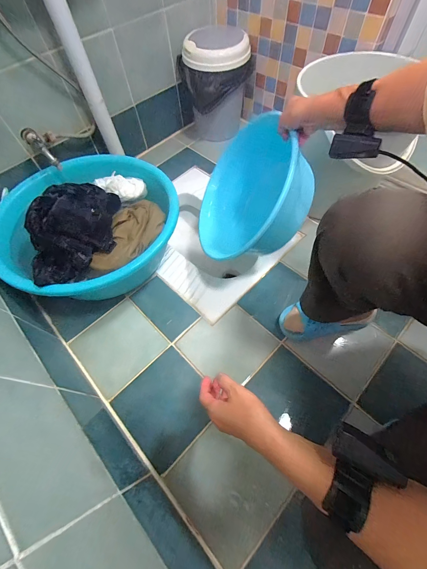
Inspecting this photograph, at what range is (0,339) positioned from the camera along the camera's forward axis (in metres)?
0.401

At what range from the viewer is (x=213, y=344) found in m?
0.643

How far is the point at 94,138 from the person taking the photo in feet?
2.803

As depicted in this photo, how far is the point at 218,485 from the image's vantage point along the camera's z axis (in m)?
0.503

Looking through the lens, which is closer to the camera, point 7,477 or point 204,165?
point 7,477

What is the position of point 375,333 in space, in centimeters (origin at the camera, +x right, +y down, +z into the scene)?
(41.1, 12.4, 63.6)

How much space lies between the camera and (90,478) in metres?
0.329

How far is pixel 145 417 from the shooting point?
55.5cm

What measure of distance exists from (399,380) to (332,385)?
0.479 feet

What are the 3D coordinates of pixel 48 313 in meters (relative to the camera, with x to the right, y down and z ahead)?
(-0.451, 0.079, 0.682)

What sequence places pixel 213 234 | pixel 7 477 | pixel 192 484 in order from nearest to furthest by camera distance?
pixel 7 477 → pixel 192 484 → pixel 213 234

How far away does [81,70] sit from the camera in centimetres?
70.5

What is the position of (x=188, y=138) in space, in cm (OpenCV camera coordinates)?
(-10.8, -63.8, 109.5)

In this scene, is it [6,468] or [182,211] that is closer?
[6,468]

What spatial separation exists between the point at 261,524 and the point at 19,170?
3.644 ft

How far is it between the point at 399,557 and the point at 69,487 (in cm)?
34.4

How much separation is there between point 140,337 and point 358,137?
61.1cm

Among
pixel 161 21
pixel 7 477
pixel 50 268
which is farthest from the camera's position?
pixel 161 21

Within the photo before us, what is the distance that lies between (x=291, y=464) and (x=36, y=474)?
27.1cm

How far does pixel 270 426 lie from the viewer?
296mm

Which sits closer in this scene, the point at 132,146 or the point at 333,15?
the point at 333,15

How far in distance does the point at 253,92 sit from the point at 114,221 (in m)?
0.822

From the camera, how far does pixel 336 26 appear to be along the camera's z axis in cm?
71.5
